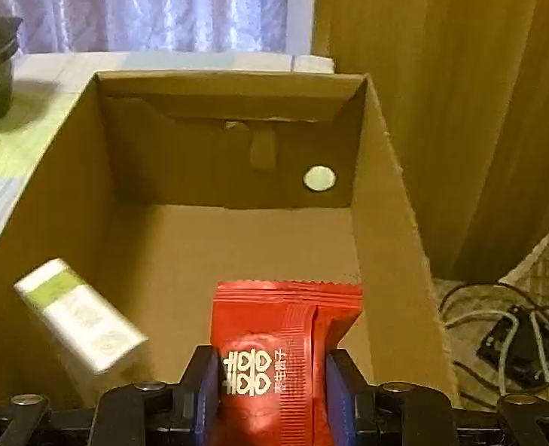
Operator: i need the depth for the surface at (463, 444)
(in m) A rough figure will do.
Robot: 0.09 m
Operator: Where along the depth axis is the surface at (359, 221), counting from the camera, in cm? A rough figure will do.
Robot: 44 cm
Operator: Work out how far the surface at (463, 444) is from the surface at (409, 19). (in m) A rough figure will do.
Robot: 0.69 m
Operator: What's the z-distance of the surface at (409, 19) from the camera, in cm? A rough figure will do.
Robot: 69 cm
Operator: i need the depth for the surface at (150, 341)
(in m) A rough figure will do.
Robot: 0.38 m
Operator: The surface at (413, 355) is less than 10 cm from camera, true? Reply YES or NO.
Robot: NO
